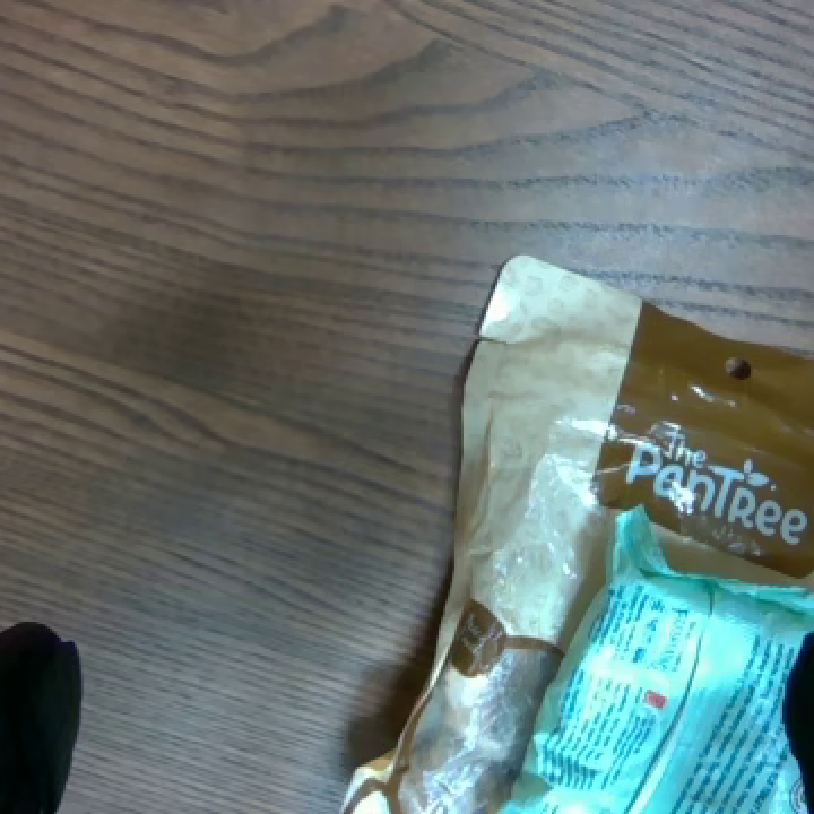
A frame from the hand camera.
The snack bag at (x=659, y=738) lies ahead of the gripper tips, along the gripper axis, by 7 centimetres.
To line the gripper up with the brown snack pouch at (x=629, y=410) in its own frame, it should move 6 centimetres to the right and 2 centimetres down.
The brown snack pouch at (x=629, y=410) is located 14 centimetres from the end effector's fingertips.
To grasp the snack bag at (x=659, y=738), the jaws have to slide right.
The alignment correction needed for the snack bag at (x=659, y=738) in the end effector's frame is 7 centimetres to the right and 9 centimetres down.
